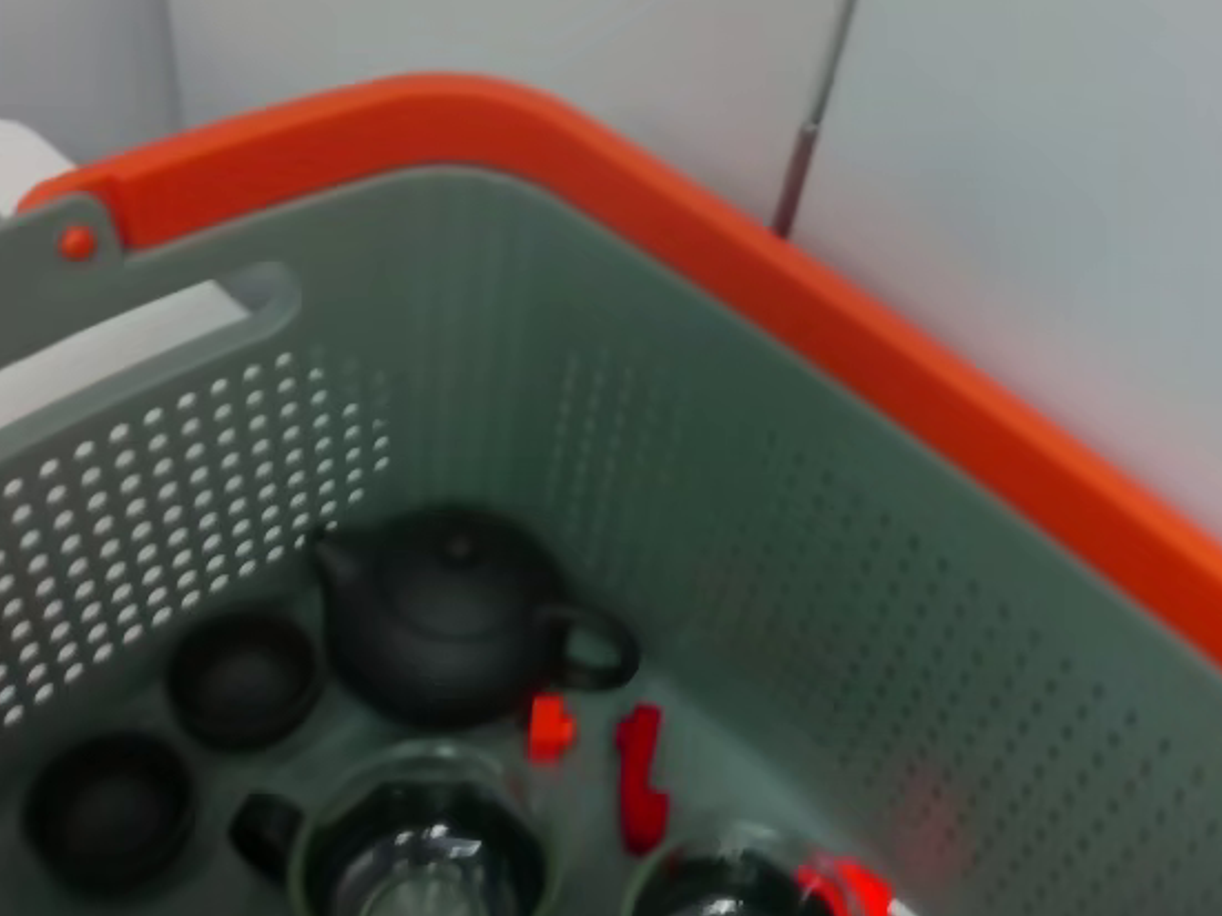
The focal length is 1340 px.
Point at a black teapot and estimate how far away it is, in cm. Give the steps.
Location: (453, 613)
Edges: (329, 645), (565, 590)
Size in the image = √((565 − 329)² + (645 − 590)²) = 242 px
True size ≈ 8.1 cm
Depth = focal length × true size / size in the image = 1340 × 8.1 / 242 = 44.9 cm
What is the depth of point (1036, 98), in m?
0.329
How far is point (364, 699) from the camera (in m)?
0.445
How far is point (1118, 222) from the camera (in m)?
0.330
